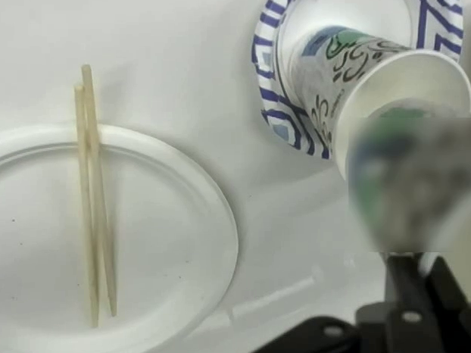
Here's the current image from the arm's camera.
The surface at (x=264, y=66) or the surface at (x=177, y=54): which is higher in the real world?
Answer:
The surface at (x=264, y=66)
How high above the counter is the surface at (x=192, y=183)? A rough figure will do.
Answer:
16 millimeters
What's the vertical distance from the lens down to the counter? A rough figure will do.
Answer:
362 millimeters
